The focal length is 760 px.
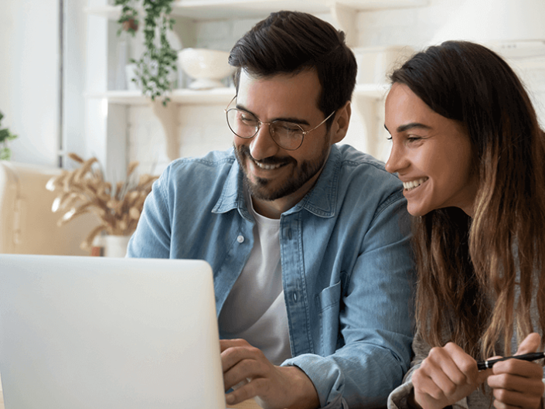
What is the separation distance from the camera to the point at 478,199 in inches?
44.0

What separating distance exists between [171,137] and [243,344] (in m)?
2.00

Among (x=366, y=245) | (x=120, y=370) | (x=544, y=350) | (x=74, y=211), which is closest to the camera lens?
(x=120, y=370)

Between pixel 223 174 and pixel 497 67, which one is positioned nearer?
pixel 497 67

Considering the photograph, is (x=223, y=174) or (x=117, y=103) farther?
(x=117, y=103)

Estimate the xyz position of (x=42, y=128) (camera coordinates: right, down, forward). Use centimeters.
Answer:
(-92, -30, 310)

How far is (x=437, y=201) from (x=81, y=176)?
1.87 m

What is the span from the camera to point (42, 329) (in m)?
0.92

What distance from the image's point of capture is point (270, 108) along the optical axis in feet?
4.42

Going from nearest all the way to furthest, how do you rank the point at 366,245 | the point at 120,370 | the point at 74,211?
the point at 120,370 < the point at 366,245 < the point at 74,211

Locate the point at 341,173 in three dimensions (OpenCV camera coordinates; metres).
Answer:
(0.13, -0.06, 1.45)

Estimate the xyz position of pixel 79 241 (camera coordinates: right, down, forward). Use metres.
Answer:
(-0.75, 0.14, 2.97)

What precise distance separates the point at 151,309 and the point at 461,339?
56 centimetres

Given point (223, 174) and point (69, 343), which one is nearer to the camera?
point (69, 343)

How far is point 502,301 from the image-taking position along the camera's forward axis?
108cm

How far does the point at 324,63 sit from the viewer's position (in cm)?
141

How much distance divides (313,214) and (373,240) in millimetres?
134

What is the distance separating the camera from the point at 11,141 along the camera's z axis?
10.2 ft

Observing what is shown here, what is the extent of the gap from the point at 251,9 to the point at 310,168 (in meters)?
1.45

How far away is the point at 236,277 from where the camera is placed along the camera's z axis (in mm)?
1420

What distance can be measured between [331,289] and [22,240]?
1639 millimetres

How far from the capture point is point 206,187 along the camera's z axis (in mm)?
1485

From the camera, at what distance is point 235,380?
97 cm
